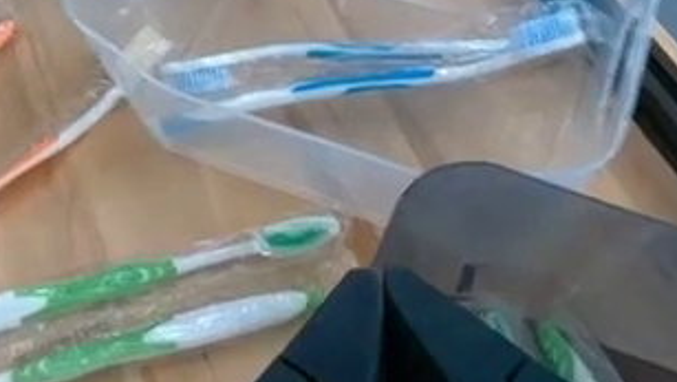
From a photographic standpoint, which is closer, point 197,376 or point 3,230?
point 197,376

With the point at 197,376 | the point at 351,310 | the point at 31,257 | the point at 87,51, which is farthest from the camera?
the point at 87,51

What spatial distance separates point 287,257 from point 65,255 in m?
0.09

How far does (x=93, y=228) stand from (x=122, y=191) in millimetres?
20

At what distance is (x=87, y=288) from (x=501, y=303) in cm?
15.6

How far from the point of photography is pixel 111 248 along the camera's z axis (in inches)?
11.23

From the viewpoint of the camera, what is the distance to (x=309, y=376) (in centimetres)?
7.0

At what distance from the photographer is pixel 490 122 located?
31.2cm

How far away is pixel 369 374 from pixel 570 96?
0.894ft

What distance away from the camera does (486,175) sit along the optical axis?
0.21 m

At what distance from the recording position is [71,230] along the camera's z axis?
28.9cm

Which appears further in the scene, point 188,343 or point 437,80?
point 437,80

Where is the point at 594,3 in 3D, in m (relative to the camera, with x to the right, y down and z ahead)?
(0.107, -0.079, 0.301)

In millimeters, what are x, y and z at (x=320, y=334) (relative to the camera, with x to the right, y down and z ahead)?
(-2, 16, 80)

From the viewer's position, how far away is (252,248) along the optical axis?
0.28 meters

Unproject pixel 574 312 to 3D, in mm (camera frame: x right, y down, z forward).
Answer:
(84, 43, 258)

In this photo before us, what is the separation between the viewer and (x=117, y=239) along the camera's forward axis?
28.7 cm

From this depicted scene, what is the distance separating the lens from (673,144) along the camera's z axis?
0.985 feet

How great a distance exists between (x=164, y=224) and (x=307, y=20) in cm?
12.4

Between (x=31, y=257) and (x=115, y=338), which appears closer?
(x=115, y=338)

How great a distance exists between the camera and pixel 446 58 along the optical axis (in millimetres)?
307

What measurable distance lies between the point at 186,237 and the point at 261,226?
0.03 m

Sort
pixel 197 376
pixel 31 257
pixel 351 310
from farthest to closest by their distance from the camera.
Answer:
1. pixel 31 257
2. pixel 197 376
3. pixel 351 310
